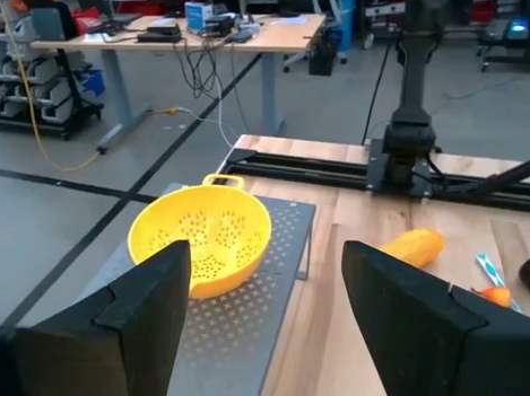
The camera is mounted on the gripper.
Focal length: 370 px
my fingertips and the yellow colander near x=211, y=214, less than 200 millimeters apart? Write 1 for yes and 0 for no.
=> 0
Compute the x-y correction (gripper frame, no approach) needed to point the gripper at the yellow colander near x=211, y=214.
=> 41 millimeters to the left, 122 millimeters down
